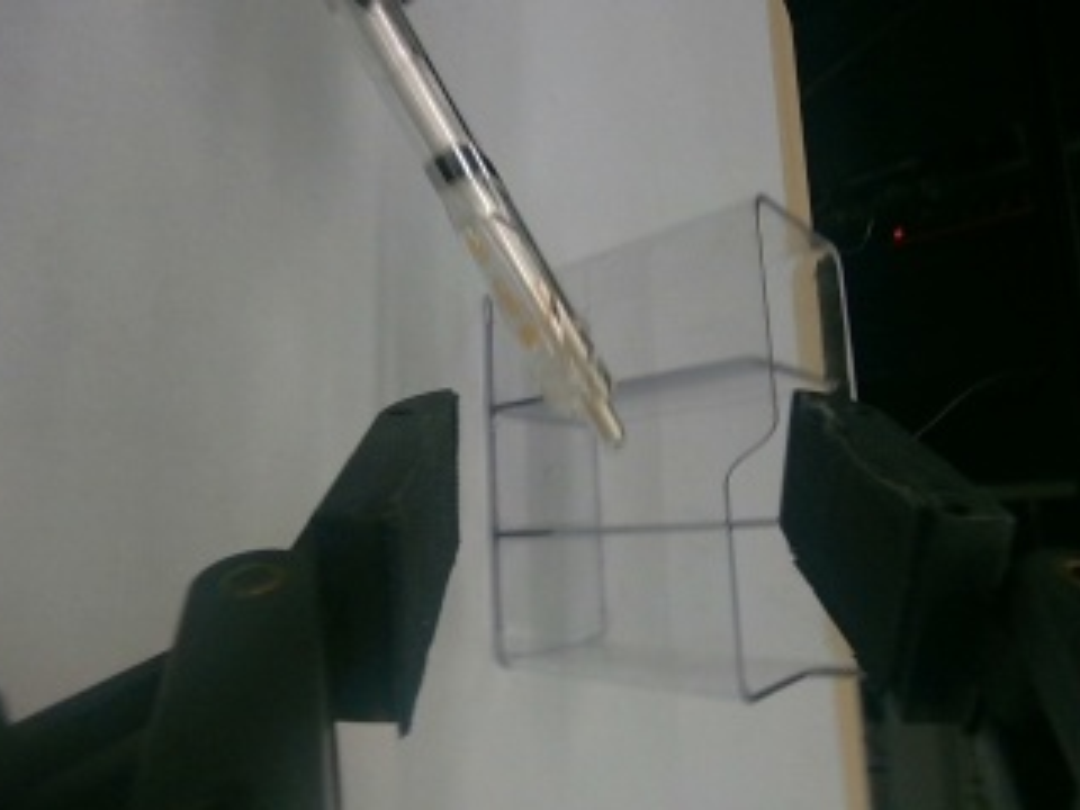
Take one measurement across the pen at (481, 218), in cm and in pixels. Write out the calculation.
Real span ~ 1.1 cm
Edges: (459, 231), (512, 201)
Span in pixels = sqrt((512 - 459)**2 + (231 - 201)**2) = 61 px
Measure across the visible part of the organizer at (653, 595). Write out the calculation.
Real span ~ 12.5 cm
Edges: (668, 231), (668, 686)
Span in pixels = 686 - 231 = 455 px
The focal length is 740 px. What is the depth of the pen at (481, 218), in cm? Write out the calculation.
Distance from the camera = focal length * real span / span in pixels = 740 * 1.1 / 61 = 13.3 cm
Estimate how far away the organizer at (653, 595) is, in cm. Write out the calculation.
Distance from the camera = focal length * real span / span in pixels = 740 * 12.5 / 455 = 20.3 cm
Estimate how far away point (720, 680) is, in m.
0.185
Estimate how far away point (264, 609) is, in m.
0.062
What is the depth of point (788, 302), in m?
0.227
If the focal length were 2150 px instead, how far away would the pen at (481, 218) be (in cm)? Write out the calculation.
Distance from the camera = focal length * real span / span in pixels = 2150 * 1.1 / 61 = 38.8 cm
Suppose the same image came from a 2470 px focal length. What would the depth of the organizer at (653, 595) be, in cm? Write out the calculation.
Distance from the camera = focal length * real span / span in pixels = 2470 * 12.5 / 455 = 67.9 cm
